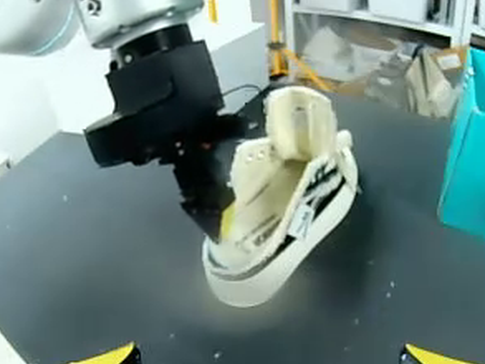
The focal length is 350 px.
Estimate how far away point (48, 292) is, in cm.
35.7
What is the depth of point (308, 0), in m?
1.978
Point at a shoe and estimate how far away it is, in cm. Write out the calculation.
Position in the image: (288, 227)
Edge pixels: (220, 298), (333, 113)
Size in pixels = √((333 - 220)² + (298 - 113)²) = 217 px
True size ≈ 21.3 cm
Distance = focal length · true size / size in pixels = 350 · 21.3 / 217 = 34.4 cm
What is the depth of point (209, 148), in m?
0.279
